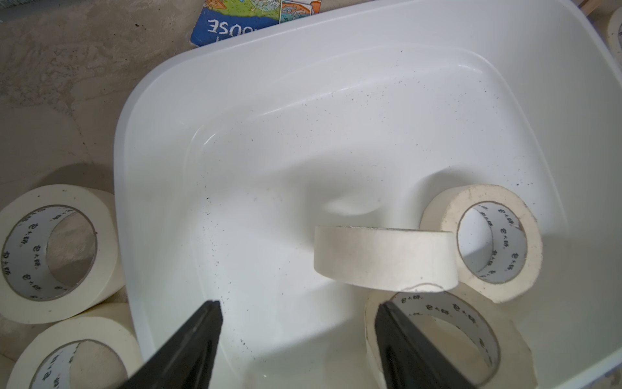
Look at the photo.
(1) Tell me how far into the scene the surface at (104, 76) sits, measured from the camera. [metres]
Solution: 0.256
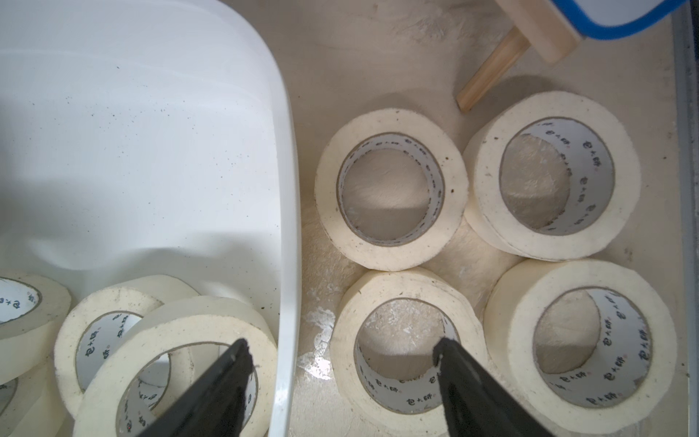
(2) Tell me how far into the scene the surface at (156, 24) sits, measured from the camera. [metres]
Solution: 0.157
